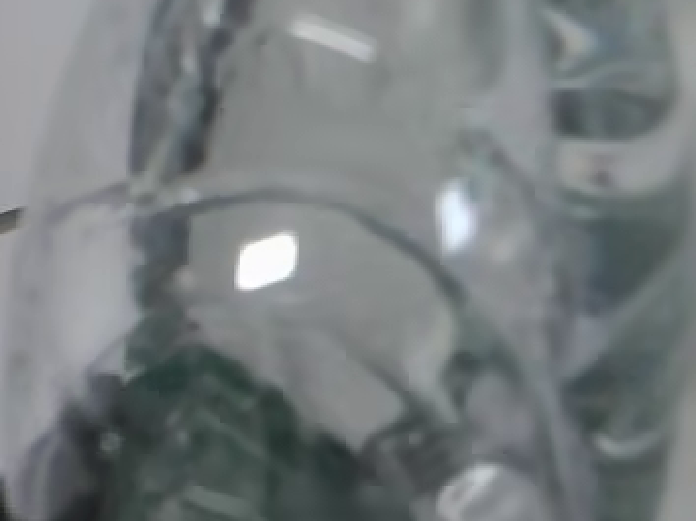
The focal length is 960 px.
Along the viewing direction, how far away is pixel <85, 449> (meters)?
0.098 m
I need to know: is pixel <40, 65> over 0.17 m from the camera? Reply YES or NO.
YES
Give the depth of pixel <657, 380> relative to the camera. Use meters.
0.246 m
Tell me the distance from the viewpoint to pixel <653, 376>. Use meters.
0.246 m
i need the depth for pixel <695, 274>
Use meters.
0.238 m
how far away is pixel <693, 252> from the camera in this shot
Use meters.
0.236 m
